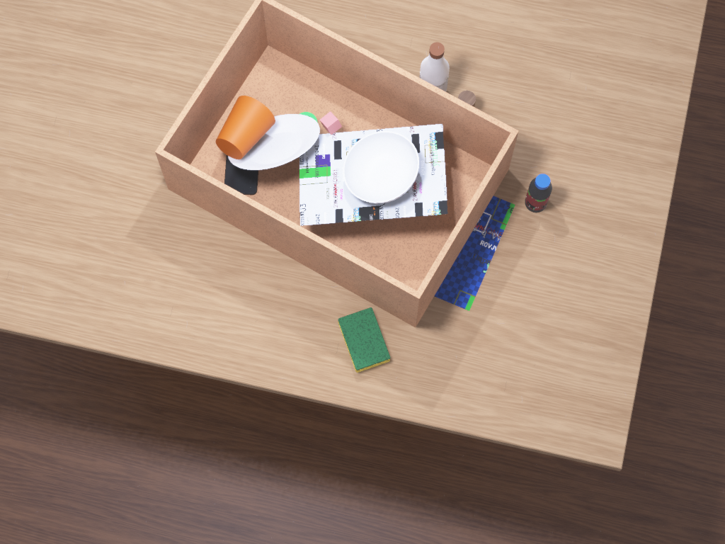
What's the z-distance of the plate at x=281, y=143 from the camera (meters)?
3.21 m
Need depth of the bowl at x=381, y=167 from the camera. I need it in meters.
3.16 m
Depth to the bottle at x=538, y=193, please. I need it in meters.
3.18 m
Please estimate how far the bowl at x=381, y=167 lies from the bottle at x=538, y=193. I need it in meters.
0.33 m
Depth of the point at x=197, y=194 from the viewer (meters)?
3.20 m
What's the distance to the point at x=421, y=259 from the camera position (meters)?
3.25 m
What's the depth to the point at x=251, y=209 (meters)?
3.07 m
